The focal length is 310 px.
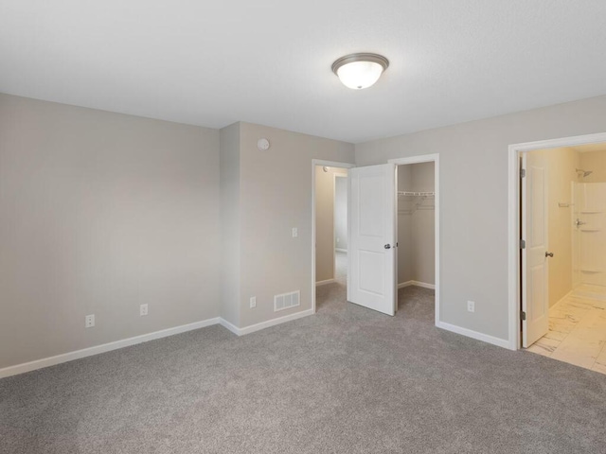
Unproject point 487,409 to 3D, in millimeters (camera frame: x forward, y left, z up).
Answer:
(2268, -1329, -1315)

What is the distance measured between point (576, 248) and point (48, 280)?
23.7ft

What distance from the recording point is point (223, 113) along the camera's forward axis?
326cm

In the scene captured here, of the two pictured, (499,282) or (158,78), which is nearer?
(158,78)

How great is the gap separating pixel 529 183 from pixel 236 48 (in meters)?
3.16

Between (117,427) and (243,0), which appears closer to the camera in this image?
(243,0)

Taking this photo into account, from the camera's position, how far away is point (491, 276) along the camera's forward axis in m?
3.40

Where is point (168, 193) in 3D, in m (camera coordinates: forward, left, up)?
(3.58, 1.54, 0.38)

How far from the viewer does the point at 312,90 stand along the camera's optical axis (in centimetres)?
264

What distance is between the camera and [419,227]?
234 inches

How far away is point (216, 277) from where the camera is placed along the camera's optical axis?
3984 mm

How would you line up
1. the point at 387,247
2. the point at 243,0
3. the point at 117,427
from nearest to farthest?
the point at 243,0, the point at 117,427, the point at 387,247

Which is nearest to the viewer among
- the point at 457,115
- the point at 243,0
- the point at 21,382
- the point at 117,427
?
the point at 243,0

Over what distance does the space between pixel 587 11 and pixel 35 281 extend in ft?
14.2

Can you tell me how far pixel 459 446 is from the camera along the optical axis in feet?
6.28

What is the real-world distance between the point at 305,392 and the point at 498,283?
2349 mm

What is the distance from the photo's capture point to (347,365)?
2.90m

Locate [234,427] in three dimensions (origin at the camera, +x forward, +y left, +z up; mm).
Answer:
(2090, 457, -1338)

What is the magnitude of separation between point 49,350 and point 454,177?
454cm

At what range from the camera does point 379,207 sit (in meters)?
4.37

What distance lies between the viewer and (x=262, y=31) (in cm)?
179

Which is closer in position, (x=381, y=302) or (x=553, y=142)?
(x=553, y=142)

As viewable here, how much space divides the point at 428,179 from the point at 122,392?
5.42 metres
